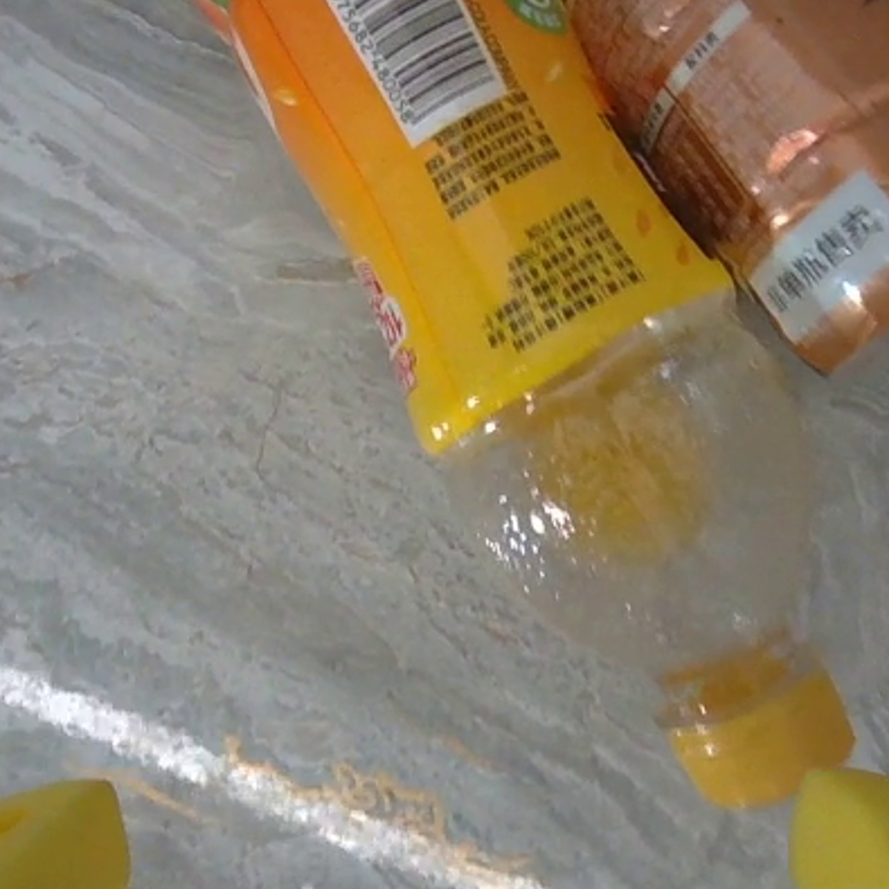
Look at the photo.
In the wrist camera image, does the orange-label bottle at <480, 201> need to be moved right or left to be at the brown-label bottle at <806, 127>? Right.
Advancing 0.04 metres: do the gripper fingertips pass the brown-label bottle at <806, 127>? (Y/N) N.
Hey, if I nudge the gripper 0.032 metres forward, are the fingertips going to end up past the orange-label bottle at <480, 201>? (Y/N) N.
